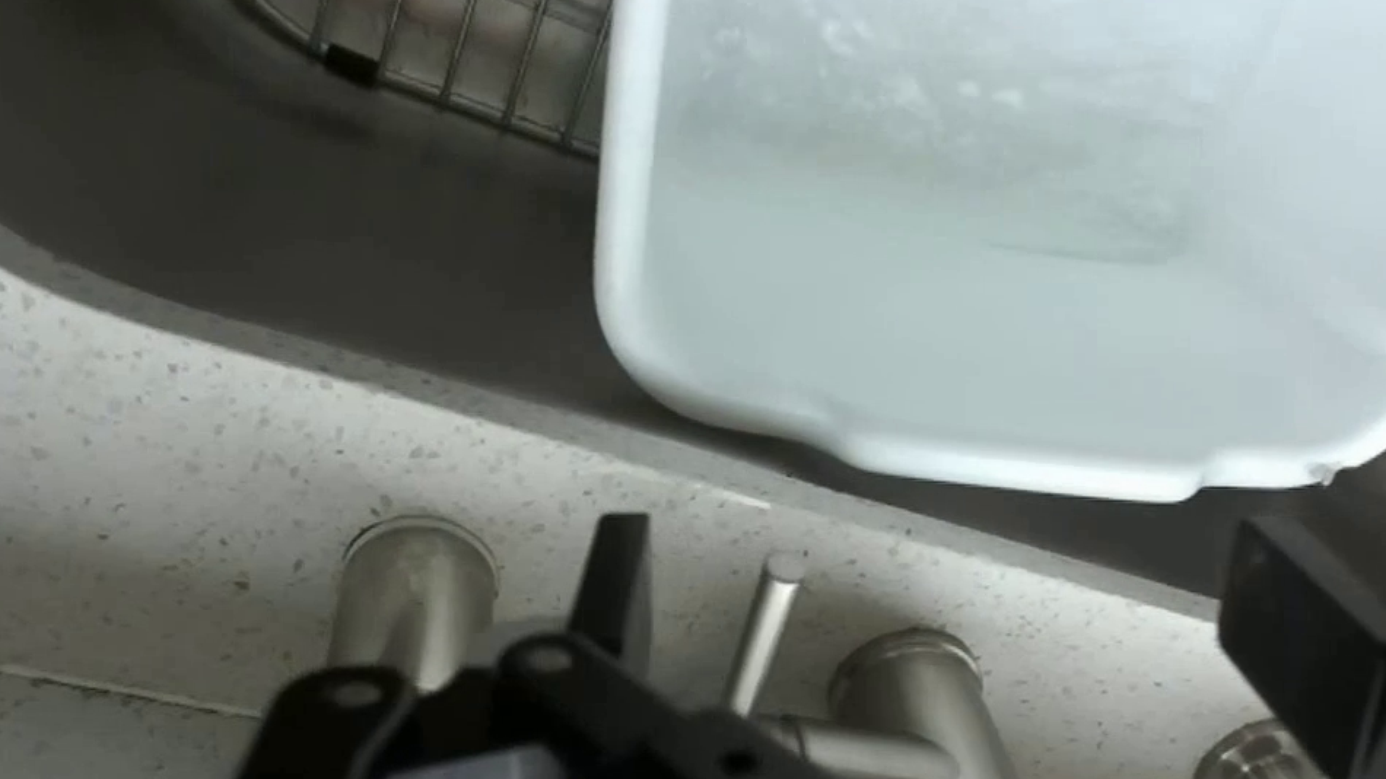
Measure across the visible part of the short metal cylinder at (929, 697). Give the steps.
Physical size ≈ 5.4 cm
Edge pixels: (850, 655), (999, 735)
Size in the image = √((999 − 850)² + (735 − 655)²) = 169 px
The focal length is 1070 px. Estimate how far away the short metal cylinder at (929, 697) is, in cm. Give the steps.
Distance = focal length × physical size ÷ size in the image = 1070 × 5.4 ÷ 169 = 34.2 cm
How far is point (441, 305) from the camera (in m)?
0.351
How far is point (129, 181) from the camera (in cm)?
33.0
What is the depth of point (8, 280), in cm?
26.0
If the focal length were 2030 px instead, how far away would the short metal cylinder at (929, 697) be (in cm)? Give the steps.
Distance = focal length × physical size ÷ size in the image = 2030 × 5.4 ÷ 169 = 64.9 cm
